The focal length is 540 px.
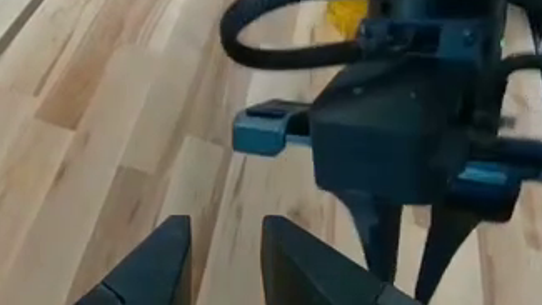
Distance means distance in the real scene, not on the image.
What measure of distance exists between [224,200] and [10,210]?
6.54 inches

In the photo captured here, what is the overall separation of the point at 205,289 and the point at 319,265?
32.5 centimetres

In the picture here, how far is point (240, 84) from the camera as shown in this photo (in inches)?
20.44

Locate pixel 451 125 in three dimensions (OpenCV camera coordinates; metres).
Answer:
(0.060, -0.009, 0.195)

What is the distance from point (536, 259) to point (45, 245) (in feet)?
1.335

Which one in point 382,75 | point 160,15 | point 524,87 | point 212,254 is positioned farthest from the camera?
point 524,87

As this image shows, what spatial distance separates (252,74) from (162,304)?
1.560ft

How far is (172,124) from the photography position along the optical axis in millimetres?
469

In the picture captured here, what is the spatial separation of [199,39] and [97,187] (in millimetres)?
202

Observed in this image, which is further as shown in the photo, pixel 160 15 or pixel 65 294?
pixel 160 15

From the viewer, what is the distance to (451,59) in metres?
0.227

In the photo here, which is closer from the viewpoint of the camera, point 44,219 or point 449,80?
point 449,80

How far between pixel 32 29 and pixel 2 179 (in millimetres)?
169

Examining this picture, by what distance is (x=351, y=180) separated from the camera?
212 millimetres

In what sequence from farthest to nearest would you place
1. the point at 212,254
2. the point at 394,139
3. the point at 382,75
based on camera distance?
the point at 212,254 → the point at 382,75 → the point at 394,139

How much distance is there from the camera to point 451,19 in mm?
227

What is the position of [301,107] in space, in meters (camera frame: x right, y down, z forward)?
(0.014, -0.023, 0.285)

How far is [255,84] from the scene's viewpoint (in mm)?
525

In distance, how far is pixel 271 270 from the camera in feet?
0.311

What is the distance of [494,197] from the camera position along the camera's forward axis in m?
0.243

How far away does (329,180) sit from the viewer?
21.6 cm

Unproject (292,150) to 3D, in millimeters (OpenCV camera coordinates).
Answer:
(17, -2, 491)

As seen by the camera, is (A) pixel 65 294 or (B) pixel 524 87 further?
(B) pixel 524 87
